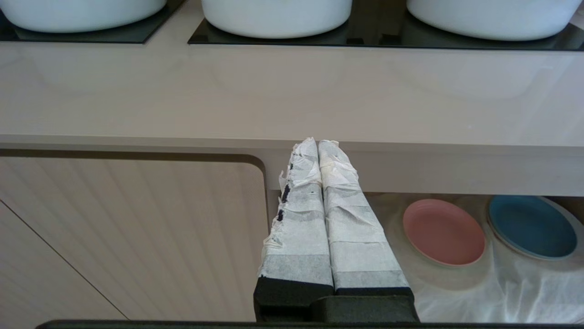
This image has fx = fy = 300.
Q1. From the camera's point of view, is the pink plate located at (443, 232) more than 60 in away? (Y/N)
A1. N.

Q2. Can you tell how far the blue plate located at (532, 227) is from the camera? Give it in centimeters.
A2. Its depth is about 74.9 cm.

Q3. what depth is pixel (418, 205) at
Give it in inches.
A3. About 30.6 in from the camera.

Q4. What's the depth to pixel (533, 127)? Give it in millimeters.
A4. The depth is 383 mm.

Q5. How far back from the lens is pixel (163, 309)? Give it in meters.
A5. About 0.728 m from the camera.

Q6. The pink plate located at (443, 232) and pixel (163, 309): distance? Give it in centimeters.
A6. It's about 72.5 cm.

